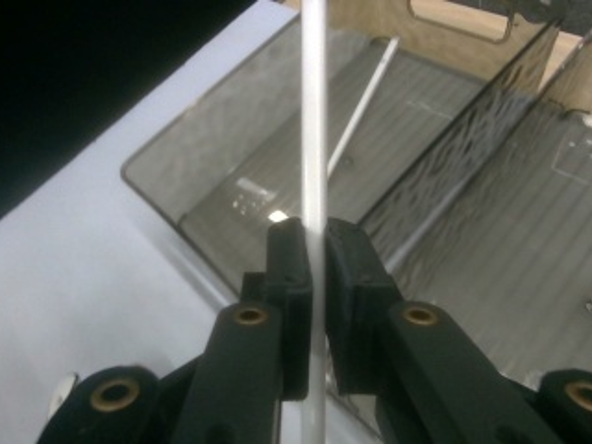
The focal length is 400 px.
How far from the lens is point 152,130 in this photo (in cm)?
39.0

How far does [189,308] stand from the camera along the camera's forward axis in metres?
0.284

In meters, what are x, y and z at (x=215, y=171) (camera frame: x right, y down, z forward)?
(-0.066, -0.041, 0.325)

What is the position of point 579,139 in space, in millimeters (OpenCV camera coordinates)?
(191, -55, 278)

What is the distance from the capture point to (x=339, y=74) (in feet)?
1.193

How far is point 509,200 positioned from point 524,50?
0.091 m

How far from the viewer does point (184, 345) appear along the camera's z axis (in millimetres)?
272

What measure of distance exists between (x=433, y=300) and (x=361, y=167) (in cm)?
11.3

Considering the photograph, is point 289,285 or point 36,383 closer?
point 289,285

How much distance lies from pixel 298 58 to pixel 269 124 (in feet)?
0.190

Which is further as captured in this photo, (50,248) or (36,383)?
(50,248)

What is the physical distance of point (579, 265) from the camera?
239 millimetres

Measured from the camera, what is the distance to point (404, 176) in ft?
0.686

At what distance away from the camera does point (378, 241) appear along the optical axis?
0.226 meters

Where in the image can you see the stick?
[311,139]

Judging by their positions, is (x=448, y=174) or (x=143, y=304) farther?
(x=143, y=304)

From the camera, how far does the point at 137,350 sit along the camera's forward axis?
10.93 inches

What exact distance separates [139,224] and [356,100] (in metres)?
0.211
